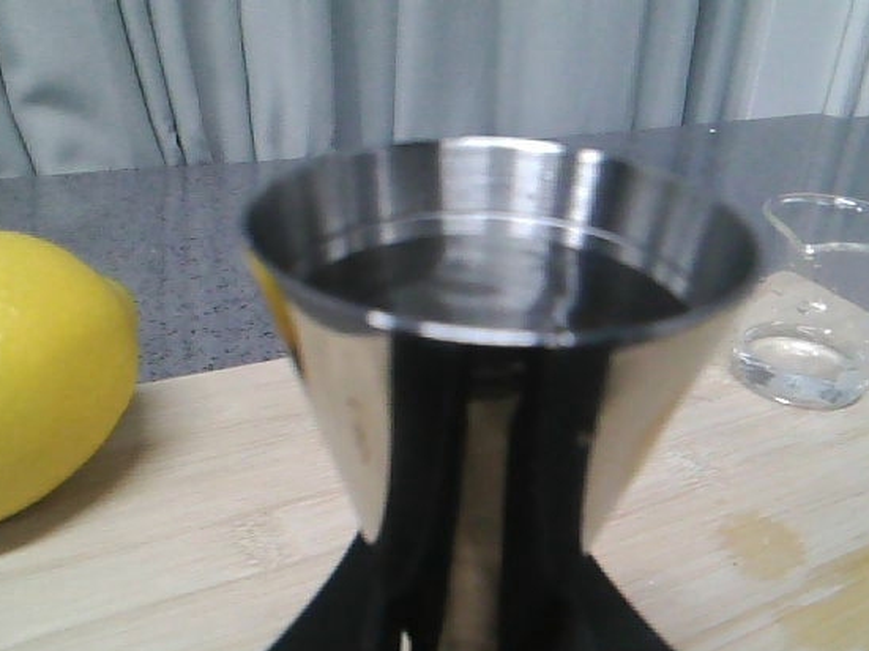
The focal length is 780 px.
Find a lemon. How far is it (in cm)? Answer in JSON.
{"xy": [49, 327], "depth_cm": 17.9}
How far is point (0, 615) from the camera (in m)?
0.170
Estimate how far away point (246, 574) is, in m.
0.185
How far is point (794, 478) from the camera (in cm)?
23.1
